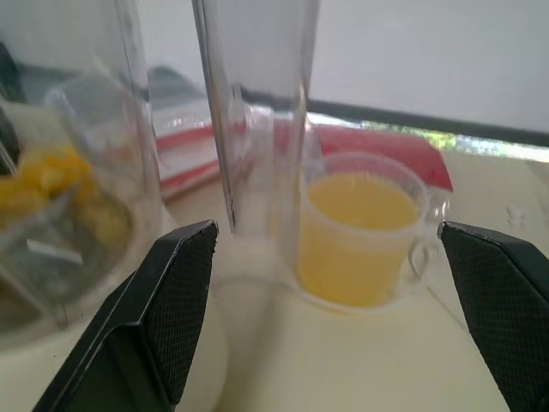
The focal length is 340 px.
1. What's the depth of the point at [469, 237] in this frame?
8.6 cm.
2. What's the depth of the point at [141, 293] in this frame?
6.3 cm.
3. What's the depth of the point at [295, 274] in this frame?
29.8 cm.
